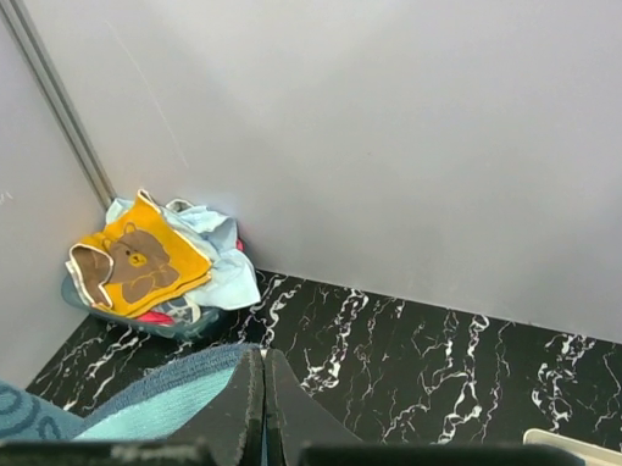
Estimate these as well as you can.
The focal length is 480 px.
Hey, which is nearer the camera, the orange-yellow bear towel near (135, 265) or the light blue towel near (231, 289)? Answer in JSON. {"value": "light blue towel"}
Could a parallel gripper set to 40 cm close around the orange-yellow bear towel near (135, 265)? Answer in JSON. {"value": true}
